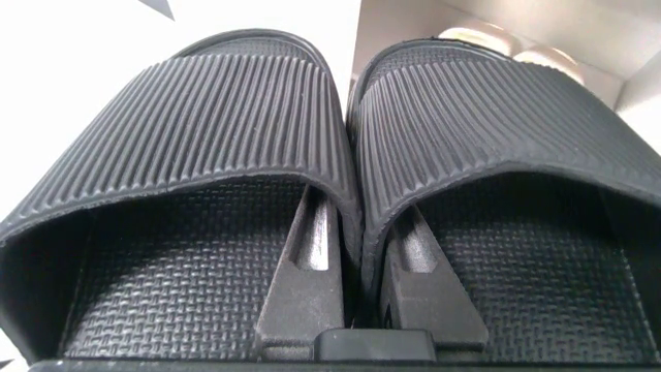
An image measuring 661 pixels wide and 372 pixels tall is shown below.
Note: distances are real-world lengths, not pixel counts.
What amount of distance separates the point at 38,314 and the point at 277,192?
6.5 cm

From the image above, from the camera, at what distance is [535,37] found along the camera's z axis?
506 mm

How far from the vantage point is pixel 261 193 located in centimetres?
10.6

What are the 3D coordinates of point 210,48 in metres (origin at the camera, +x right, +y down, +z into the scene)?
(-0.048, -0.056, 0.140)

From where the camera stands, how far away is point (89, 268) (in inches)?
3.73

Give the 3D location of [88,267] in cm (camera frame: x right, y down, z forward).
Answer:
(-6.7, 2.3, 9.5)

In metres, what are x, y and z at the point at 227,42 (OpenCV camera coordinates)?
(-0.042, -0.060, 0.144)

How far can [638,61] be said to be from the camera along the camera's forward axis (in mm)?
460

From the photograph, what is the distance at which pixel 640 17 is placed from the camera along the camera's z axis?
1.423 feet

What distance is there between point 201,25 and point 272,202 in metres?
0.439

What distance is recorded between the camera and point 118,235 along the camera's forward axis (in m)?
0.096

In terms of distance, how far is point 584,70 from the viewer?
0.496m

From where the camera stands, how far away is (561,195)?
104mm

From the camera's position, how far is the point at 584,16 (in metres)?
0.460
